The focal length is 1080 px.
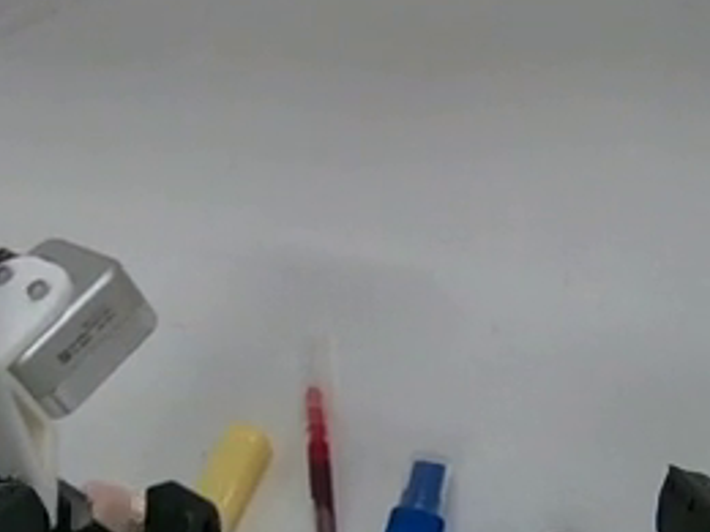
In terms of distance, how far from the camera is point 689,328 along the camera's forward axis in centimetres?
42.3

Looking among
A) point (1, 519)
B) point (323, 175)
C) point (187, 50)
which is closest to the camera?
point (1, 519)

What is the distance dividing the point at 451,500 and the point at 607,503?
0.208ft

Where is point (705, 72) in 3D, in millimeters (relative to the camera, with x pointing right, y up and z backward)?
(158, 87, -491)

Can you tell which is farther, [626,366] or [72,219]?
[72,219]

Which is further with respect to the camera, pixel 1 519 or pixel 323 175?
pixel 323 175

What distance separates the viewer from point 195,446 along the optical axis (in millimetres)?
500

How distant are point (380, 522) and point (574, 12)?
27.5 centimetres

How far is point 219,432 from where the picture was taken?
0.497 m

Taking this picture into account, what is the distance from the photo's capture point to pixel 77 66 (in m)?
0.714

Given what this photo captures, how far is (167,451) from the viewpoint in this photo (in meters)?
0.505

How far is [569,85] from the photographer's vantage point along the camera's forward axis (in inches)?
20.55

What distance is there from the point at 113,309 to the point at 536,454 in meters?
0.196

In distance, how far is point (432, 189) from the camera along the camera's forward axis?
0.523 metres

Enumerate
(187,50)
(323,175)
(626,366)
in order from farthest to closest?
(187,50)
(323,175)
(626,366)

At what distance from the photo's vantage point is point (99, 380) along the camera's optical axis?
300 mm

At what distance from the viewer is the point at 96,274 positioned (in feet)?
0.969

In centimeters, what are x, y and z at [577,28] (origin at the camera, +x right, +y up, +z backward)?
(11.0, 11.6, -54.1)

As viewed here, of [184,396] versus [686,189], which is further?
[184,396]

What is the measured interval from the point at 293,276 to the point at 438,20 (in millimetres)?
165

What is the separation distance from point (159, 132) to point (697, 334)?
346mm

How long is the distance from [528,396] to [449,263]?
83 millimetres

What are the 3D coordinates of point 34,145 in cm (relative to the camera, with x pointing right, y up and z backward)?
(-20.0, 7.4, -68.7)
